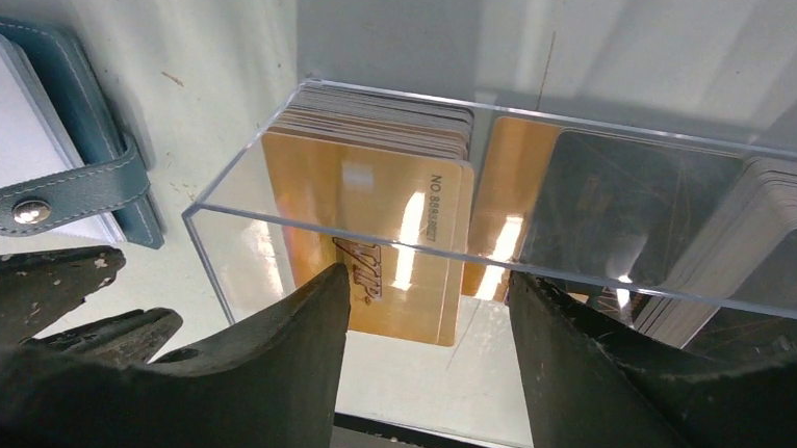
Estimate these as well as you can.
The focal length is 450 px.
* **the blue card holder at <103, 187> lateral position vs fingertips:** Left by 12 centimetres.
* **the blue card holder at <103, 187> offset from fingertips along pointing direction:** 3 centimetres.
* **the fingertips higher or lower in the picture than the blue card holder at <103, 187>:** Lower.
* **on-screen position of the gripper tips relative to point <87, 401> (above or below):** Above.
